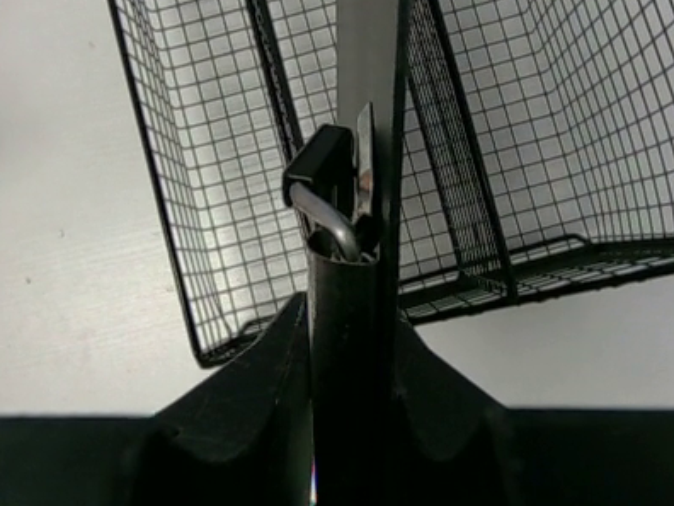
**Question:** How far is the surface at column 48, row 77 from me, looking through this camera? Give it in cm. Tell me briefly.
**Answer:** The depth is 45.8 centimetres.

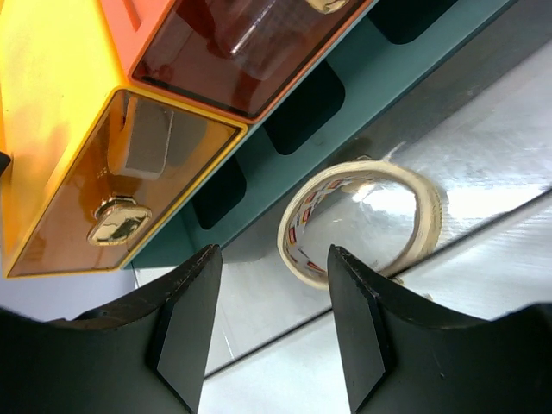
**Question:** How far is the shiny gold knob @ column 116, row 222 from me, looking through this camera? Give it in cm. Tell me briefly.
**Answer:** The depth is 19.4 centimetres.

